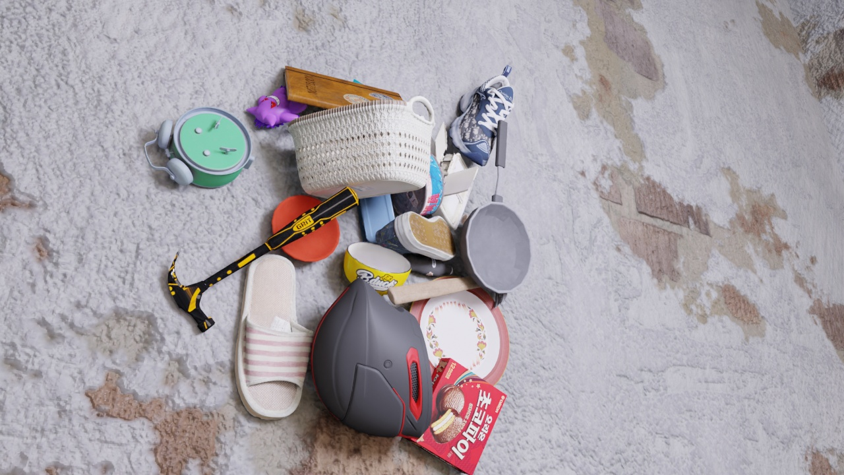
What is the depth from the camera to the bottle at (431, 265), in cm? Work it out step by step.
Opposite edges: (405, 257), (453, 268)
Actual span parallel to the image plane ≈ 9.4 cm
Span in pixels = sqrt((453 - 405)^2 + (268 - 257)^2) = 49 px
Focal length ≈ 610 px
Distance from the camera = focal length * actual span / span in pixels = 610 * 9.4 / 49 = 117.0 cm
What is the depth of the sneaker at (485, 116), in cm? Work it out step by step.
Opposite edges: (507, 65), (464, 156)
Actual span parallel to the image plane ≈ 21.3 cm
Span in pixels = sqrt((507 - 464)^2 + (156 - 65)^2) = 101 px
Distance from the camera = focal length * actual span / span in pixels = 610 * 21.3 / 101 = 128.6 cm
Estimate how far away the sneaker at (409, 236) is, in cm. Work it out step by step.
Opposite edges: (375, 234), (455, 249)
Actual span parallel to the image plane ≈ 14.8 cm
Span in pixels = sqrt((455 - 375)^2 + (249 - 234)^2) = 81 px
Distance from the camera = focal length * actual span / span in pixels = 610 * 14.8 / 81 = 111.5 cm
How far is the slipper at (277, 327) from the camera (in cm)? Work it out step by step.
Opposite edges: (287, 258), (261, 418)
Actual span parallel to the image plane ≈ 25.4 cm
Span in pixels = sqrt((287 - 261)^2 + (418 - 258)^2) = 162 px
Distance from the camera = focal length * actual span / span in pixels = 610 * 25.4 / 162 = 95.6 cm
